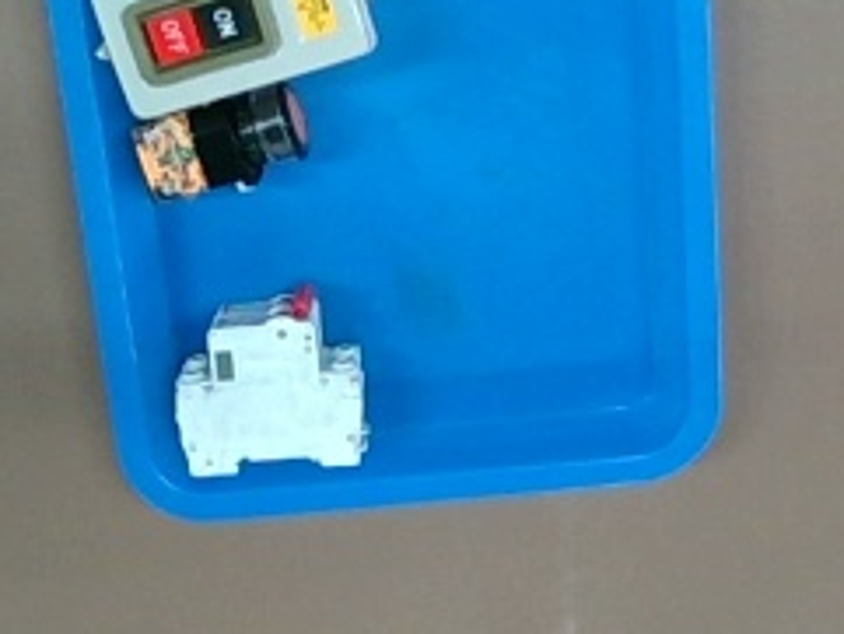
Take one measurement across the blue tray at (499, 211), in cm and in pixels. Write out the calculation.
Real span ≈ 26.0 cm
Opposite edges: (68, 128), (707, 79)
Span in pixels = √((707 − 68)² + (128 − 79)²) = 641 px
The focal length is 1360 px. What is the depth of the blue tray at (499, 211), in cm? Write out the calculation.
Distance = focal length × real span / span in pixels = 1360 × 26.0 / 641 = 55.2 cm
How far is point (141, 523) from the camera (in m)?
0.628
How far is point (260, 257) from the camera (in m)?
0.597
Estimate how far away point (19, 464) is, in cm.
61.8
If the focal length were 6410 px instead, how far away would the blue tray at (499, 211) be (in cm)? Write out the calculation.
Distance = focal length × real span / span in pixels = 6410 × 26.0 / 641 = 260.0 cm
